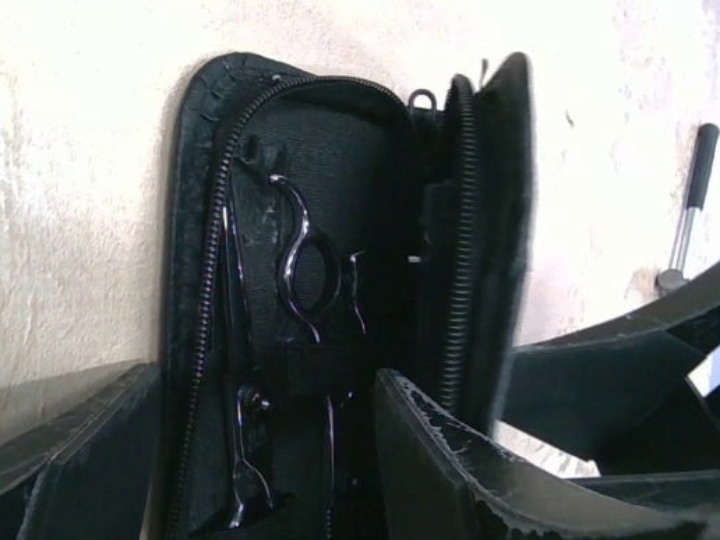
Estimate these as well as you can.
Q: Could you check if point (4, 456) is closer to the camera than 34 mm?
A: No
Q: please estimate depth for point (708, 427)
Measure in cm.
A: 21.8 cm, roughly.
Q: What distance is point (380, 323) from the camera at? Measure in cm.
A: Depth: 19.5 cm.
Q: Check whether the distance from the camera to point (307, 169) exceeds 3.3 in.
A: Yes
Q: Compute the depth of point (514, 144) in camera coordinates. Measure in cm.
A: I'd estimate 15.9 cm.
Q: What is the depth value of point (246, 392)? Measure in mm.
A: It's about 163 mm away.
